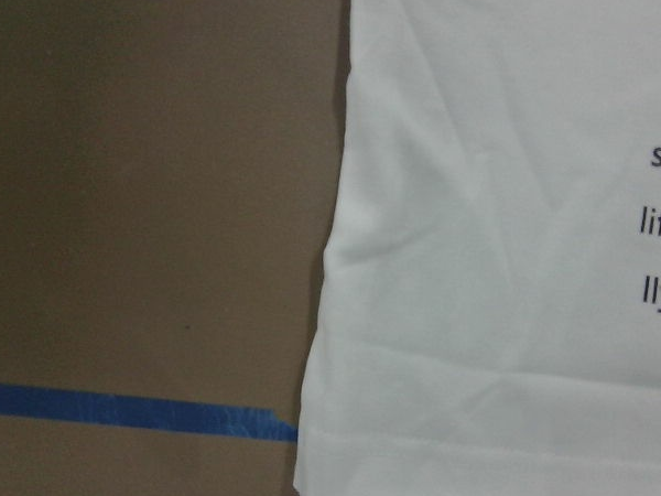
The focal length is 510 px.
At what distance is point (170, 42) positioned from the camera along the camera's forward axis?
159 millimetres

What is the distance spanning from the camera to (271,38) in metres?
0.161

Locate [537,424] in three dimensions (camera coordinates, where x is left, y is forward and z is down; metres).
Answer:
(-0.067, 0.167, 0.058)

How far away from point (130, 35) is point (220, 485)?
0.143 metres

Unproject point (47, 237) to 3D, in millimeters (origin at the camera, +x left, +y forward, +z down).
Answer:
(87, 158, -3)

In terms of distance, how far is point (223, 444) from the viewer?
0.531 feet

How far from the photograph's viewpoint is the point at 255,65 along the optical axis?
161mm

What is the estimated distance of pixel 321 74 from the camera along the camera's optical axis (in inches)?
6.40

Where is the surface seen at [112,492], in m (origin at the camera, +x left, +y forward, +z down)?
(0.068, 0.159, 0.077)

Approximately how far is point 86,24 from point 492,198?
13.8cm

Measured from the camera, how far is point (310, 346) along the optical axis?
0.541 ft

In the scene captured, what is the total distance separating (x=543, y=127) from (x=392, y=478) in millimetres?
123

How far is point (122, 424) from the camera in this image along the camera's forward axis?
0.523 ft

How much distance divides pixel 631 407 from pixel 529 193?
0.260ft

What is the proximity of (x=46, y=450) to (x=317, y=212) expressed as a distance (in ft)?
0.369

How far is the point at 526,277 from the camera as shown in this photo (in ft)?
0.549

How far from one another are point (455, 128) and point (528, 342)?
0.240ft

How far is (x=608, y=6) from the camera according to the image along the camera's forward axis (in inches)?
6.58
